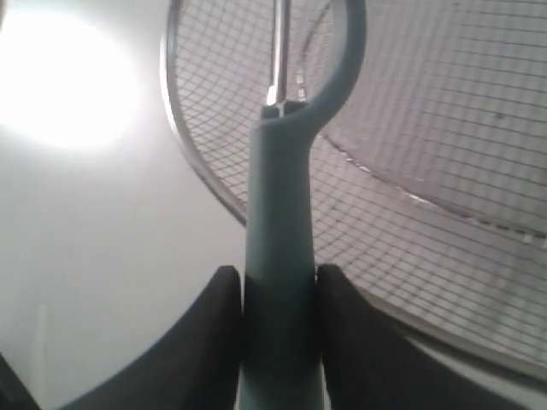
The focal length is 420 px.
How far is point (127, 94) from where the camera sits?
342 millimetres

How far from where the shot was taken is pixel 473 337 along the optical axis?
0.587 feet

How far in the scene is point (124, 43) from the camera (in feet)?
1.164

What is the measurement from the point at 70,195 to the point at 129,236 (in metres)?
0.091

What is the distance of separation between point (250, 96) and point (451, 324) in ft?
0.556

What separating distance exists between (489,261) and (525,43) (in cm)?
9.7

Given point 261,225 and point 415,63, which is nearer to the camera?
point 261,225

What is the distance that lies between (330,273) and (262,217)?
2.3 cm

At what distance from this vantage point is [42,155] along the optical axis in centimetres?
40.4

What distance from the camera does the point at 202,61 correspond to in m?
0.294

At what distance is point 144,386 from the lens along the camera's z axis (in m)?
0.066

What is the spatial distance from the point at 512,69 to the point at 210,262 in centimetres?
19.3

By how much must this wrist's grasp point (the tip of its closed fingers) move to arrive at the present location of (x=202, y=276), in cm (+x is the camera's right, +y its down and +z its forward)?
(-4.6, 2.3, 14.8)

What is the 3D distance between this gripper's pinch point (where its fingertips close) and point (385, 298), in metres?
0.099

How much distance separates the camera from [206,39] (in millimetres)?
294

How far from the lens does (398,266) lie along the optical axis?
200 mm

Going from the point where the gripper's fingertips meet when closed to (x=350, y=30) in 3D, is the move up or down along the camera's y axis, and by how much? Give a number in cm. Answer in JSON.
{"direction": "up", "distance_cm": 8.4}

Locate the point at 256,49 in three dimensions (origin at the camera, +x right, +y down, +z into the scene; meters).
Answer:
(-0.010, -0.087, 0.267)

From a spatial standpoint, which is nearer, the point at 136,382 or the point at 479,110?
the point at 136,382

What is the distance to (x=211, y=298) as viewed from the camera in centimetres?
9.8

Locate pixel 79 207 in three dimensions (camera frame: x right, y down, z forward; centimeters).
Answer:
(-16.3, 1.8, 35.7)

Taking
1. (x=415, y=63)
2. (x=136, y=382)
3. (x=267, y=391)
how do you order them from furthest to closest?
(x=415, y=63) → (x=267, y=391) → (x=136, y=382)

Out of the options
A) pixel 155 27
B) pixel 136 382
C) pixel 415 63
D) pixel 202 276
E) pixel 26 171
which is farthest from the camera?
pixel 26 171

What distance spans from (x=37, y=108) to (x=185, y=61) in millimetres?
210

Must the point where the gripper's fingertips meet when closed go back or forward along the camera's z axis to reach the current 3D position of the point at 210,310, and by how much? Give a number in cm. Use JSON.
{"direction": "back", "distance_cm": 2.8}

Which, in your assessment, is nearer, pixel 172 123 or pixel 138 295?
pixel 172 123

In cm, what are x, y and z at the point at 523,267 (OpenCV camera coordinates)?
(10.2, 3.3, 17.3)
